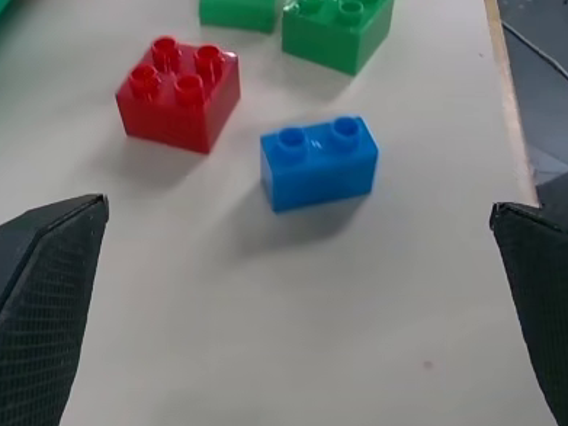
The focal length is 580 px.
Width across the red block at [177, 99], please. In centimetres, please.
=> 4 cm or so.
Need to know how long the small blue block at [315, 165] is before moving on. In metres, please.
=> I'd put the small blue block at [315, 165] at 0.03 m.
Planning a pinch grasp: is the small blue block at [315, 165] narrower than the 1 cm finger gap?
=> No
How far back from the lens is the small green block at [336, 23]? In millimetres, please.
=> Around 212 mm.
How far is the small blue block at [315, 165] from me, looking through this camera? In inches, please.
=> 7 in.
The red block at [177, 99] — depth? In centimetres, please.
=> Looks like 18 cm.
